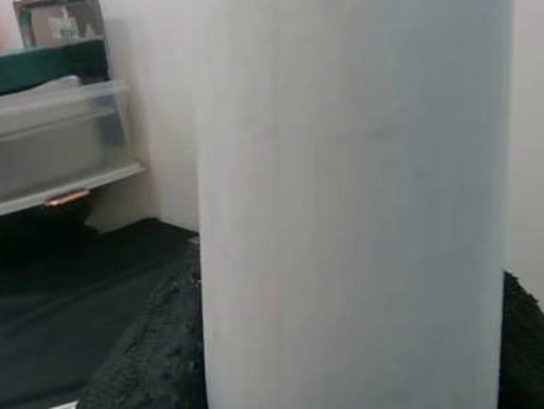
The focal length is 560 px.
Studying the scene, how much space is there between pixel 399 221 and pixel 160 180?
809 millimetres

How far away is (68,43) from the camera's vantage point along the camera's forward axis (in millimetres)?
778

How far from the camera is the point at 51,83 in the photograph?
0.75 m

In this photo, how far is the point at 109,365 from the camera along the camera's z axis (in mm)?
68

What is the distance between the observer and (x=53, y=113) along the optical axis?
740 millimetres

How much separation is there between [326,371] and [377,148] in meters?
0.02

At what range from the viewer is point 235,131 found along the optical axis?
60 mm

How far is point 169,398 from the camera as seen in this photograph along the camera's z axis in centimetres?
6.0

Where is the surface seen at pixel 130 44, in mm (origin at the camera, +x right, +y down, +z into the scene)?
(-194, -219, 776)

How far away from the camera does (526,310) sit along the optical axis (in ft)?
0.23

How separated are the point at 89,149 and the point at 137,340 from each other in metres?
0.76

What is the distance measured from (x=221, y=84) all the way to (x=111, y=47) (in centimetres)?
80.1

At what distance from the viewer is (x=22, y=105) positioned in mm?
716

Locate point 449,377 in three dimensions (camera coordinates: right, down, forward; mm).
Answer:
(18, 18, 58)

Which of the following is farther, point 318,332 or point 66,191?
point 66,191

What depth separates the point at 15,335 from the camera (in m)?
0.60

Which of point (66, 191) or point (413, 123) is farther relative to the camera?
point (66, 191)

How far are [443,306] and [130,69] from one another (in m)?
0.79

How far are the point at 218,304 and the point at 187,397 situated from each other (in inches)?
0.43

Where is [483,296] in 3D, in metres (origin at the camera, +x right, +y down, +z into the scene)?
(0.023, 0.010, 0.059)
